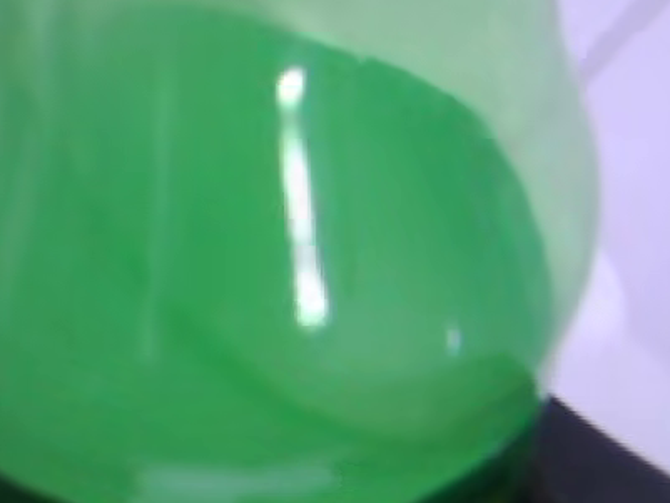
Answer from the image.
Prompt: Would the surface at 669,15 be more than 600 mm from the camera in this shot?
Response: no

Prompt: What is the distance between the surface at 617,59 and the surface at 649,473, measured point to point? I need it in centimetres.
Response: 34.6 cm

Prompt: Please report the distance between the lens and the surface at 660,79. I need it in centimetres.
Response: 38.9 cm

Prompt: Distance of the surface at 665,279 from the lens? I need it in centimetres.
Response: 42.9 cm

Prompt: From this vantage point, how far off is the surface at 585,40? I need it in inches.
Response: 15.4 in

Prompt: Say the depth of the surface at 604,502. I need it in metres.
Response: 0.074 m

